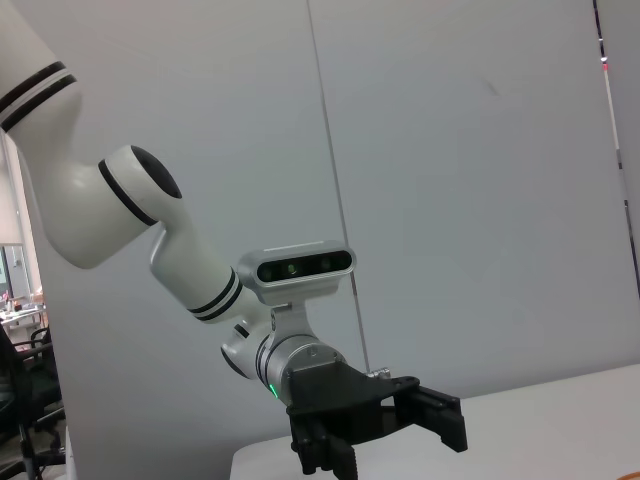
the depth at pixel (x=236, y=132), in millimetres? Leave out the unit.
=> 855
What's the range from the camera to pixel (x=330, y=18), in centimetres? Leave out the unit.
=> 85.8
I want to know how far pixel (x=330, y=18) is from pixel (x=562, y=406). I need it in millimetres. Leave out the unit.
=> 608
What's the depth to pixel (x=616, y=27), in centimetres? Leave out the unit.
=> 83.1
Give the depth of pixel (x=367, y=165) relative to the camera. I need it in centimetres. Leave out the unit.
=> 87.2
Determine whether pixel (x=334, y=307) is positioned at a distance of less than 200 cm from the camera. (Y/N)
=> Y.
